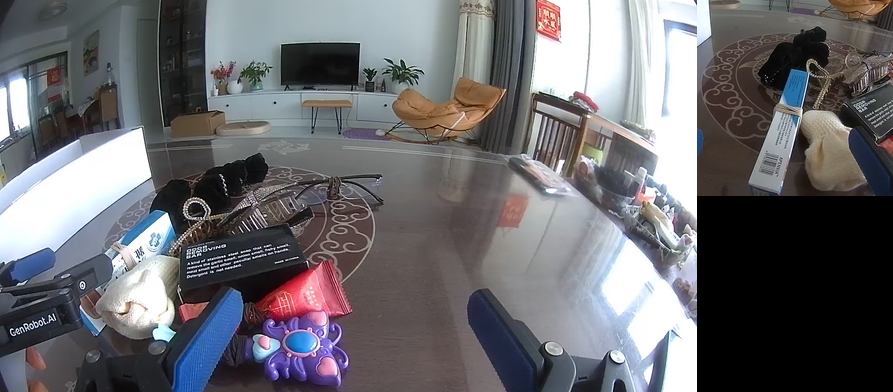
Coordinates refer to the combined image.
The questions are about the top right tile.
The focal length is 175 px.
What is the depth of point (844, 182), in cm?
10.5
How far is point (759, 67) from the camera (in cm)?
28.8
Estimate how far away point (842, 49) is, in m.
0.372
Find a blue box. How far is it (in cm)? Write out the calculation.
Position in the image: (779, 136)
Endpoints: (767, 132), (795, 140)
Apparent size = √((795 - 767)² + (140 - 132)²) = 29 px
True size ≈ 2.3 cm
Distance = focal length · true size / apparent size = 175 · 2.3 / 29 = 13.9 cm
